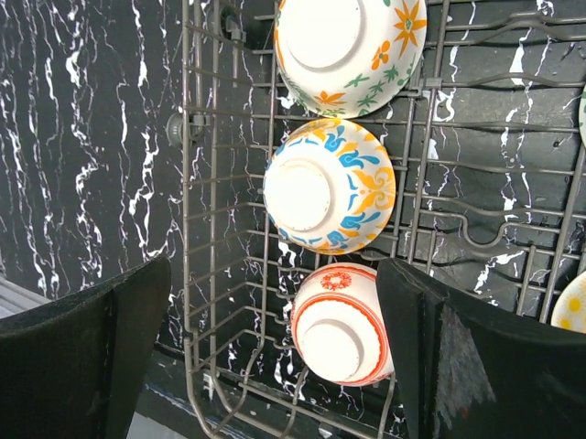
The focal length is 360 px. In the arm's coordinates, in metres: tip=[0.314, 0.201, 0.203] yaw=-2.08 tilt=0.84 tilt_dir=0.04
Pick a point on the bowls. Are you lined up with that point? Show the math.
Bowls: pixel (330, 187)
Where the gripper would land if lowered vertically: (374, 212)
Offset right in the image ≈ -0.027 m
Offset up in the image ≈ 0.019 m
Image right, in the arm's axes = (cos(yaw), sin(yaw)) = (cos(-2.08), sin(-2.08)) = (-0.487, -0.873)
Image up, in the arm's axes = (-sin(yaw), cos(yaw)) = (0.873, -0.487)
Move = offset right · image right + offset up · image up = -0.027 · (-0.487, -0.873) + 0.019 · (0.873, -0.487) = (0.030, 0.014) m
Target = tip + move = (0.314, 0.201) + (0.030, 0.014) = (0.344, 0.215) m
Length of the move = √(0.030² + 0.014²) = 0.033 m
Lined up (within 0.02 m)? 0.033 ≥ 0.02, so no
